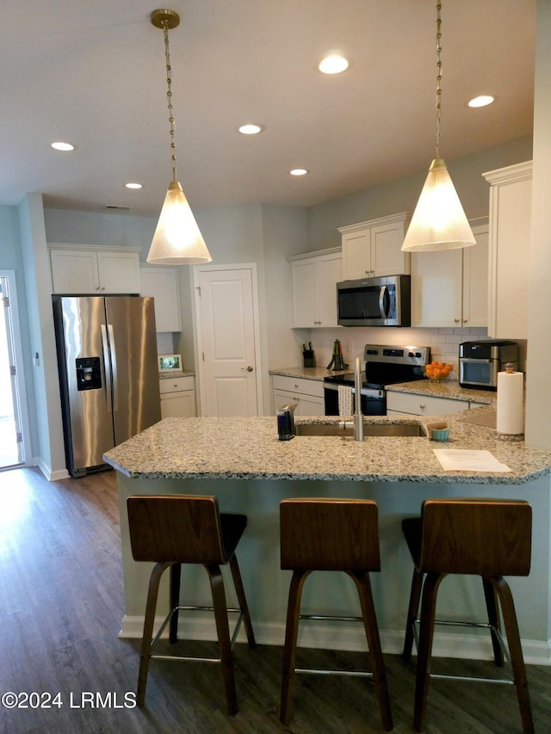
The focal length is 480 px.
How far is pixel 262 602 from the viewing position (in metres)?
2.24

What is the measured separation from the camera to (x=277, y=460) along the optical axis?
1931 millimetres

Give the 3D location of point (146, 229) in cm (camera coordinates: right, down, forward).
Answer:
(-150, -160, 557)

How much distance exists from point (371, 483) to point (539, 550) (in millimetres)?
734

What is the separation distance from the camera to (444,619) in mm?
2098

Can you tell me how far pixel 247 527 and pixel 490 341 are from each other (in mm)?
2517

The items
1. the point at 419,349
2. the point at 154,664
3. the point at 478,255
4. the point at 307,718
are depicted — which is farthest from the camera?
the point at 419,349

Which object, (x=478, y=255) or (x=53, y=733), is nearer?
(x=53, y=733)

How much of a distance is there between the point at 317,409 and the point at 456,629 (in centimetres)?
274

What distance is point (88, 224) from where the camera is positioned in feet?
17.1

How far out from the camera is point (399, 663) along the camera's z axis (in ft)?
6.78

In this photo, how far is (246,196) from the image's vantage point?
15.7 ft

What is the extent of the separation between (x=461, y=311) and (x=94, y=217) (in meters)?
3.94

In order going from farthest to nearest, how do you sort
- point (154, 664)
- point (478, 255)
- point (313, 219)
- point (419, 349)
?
point (313, 219)
point (419, 349)
point (478, 255)
point (154, 664)

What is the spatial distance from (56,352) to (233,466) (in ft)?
11.1

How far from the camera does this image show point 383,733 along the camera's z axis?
1718 mm

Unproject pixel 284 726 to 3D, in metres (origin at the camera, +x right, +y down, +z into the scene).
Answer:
(0.03, 1.33, 1.76)

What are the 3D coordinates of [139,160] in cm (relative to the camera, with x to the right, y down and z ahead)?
(-101, -154, 356)

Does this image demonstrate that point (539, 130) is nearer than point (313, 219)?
Yes

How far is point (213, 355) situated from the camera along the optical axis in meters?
5.34

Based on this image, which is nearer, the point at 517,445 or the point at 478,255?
the point at 517,445

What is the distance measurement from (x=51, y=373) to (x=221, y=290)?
1924mm

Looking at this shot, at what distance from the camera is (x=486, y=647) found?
2.08 m
